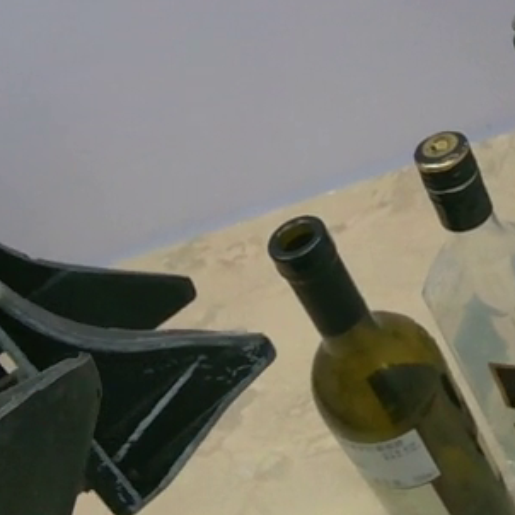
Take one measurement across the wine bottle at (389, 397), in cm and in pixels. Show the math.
True size ≈ 6.9 cm
Edge pixels: (334, 433), (445, 363)
Size in the image = √((445 - 334)² + (433 - 363)²) = 131 px
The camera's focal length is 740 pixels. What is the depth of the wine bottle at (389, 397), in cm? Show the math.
Depth = focal length × true size / size in the image = 740 × 6.9 / 131 = 39.0 cm
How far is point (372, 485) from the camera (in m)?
0.418
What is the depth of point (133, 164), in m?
0.872
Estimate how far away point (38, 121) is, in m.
0.841
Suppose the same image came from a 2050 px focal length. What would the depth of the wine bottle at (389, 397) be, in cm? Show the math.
Depth = focal length × true size / size in the image = 2050 × 6.9 / 131 = 108.0 cm
